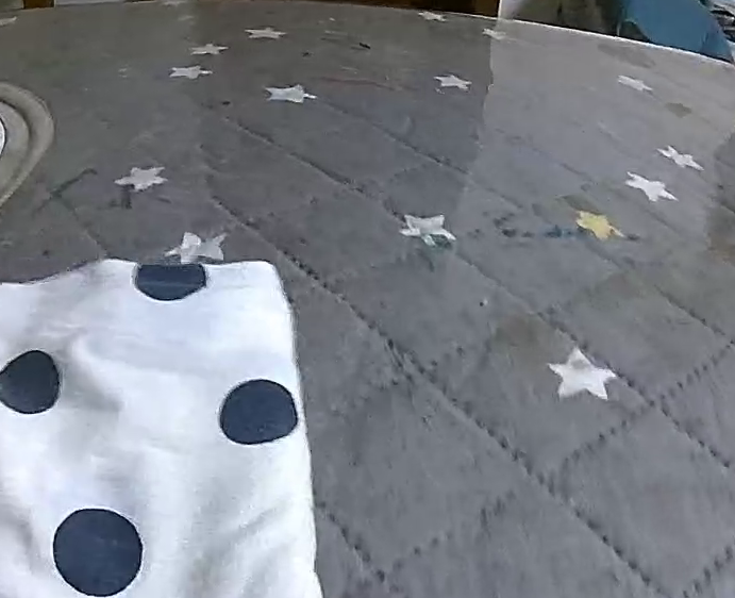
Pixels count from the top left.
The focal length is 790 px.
<question>distance from camera to the point at (332, 276) (m)? Digits only.</question>
<answer>0.276</answer>
<question>Locate the worktop with one point. Not visible? Then just say none.</question>
<answer>(624, 396)</answer>
<question>Depth reading at the point at (371, 215) (m)? Digits only.</question>
<answer>0.314</answer>
